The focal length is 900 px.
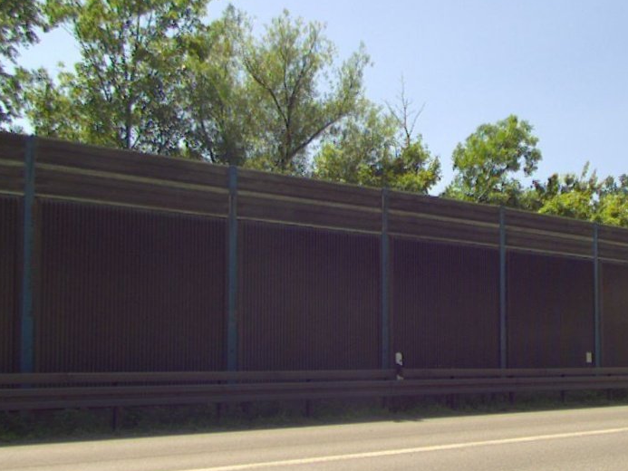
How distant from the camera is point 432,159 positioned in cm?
3062

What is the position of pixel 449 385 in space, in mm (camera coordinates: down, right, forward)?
(3113, 2920, 19161)

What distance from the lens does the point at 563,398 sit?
22.4m

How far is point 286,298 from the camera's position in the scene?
18320 millimetres

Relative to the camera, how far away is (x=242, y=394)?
52.4 ft

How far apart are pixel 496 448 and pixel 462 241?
10.0m

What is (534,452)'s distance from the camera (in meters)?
11.8

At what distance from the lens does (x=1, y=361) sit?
48.5 feet

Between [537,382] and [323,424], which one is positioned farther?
[537,382]

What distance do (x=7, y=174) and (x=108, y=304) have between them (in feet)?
8.67

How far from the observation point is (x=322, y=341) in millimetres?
18797

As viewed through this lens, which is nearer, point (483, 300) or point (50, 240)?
point (50, 240)

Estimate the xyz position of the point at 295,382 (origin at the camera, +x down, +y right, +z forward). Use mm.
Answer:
(2894, -373, 18250)

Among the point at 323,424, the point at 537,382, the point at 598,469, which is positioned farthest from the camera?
the point at 537,382

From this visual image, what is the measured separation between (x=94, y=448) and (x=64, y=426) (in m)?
2.28

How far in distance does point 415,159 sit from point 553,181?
4.80 meters

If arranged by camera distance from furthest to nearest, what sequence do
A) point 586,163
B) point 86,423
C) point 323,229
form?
point 586,163
point 323,229
point 86,423

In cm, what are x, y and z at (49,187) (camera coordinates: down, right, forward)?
(-78, -450, 1578)

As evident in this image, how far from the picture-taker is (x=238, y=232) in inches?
707

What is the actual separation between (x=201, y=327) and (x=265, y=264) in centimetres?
193

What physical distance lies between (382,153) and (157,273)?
54.2 feet

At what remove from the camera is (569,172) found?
30.2 meters
